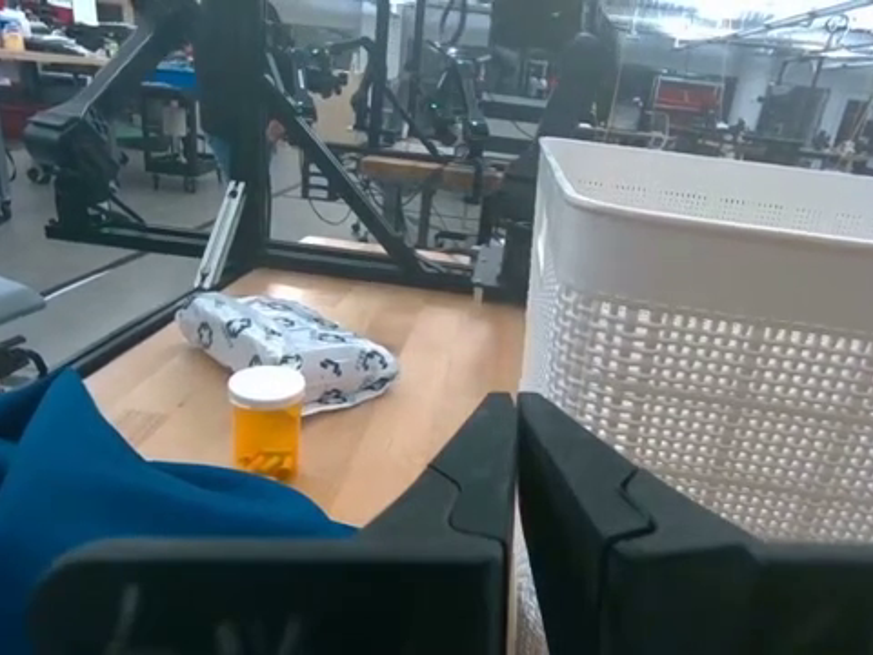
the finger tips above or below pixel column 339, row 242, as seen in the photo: below
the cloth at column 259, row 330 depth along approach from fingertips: 0.331m
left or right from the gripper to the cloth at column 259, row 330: left
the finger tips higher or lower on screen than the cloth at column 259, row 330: lower
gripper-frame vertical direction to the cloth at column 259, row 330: down
